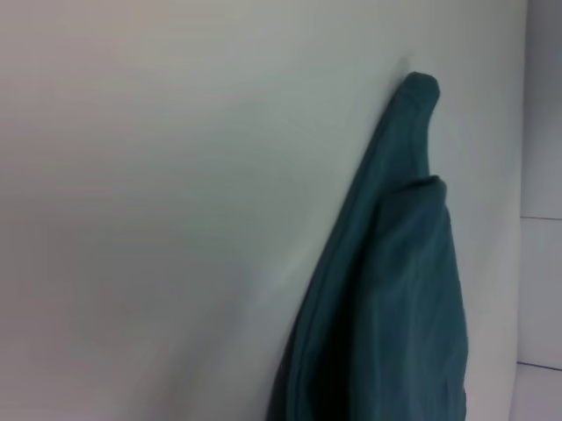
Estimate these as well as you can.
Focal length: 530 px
the surface at 183,49 camera distance (centimeters): 12.4
camera range to the surface at 543,71 (centimeters): 82.1
distance camera to the surface at 195,77 (centimeters): 12.8
the surface at 313,272 to the surface at 40,261 dist (centimeters): 11.6
the surface at 313,272 vs the surface at 40,261 farther: surface at 313,272
estimated 3D distance, the surface at 183,49 to the surface at 349,24 (centimeters): 10.7
the surface at 25,189 depth (from camera) (centimeters): 9.1
depth to the surface at 349,24 (centimeters): 21.1
